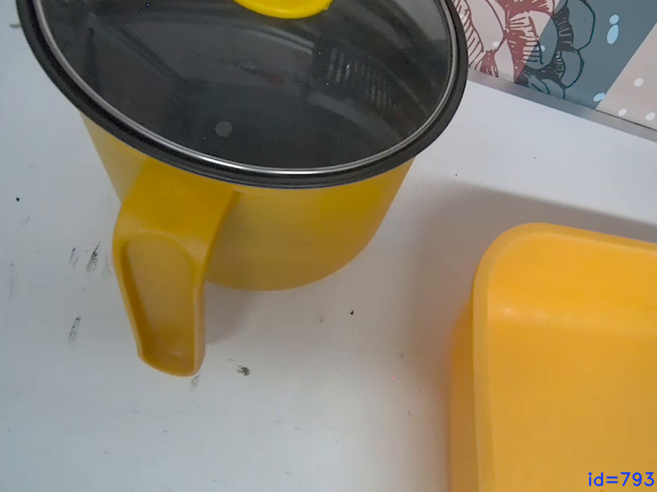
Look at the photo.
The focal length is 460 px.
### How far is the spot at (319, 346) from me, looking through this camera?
26.4cm

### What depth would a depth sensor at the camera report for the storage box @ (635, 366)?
28.1cm

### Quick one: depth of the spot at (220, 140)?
16.4cm

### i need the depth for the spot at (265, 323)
26.6cm

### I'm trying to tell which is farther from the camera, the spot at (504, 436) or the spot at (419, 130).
The spot at (504, 436)

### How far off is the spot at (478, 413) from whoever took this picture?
18.6cm

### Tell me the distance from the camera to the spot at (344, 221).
21.1cm

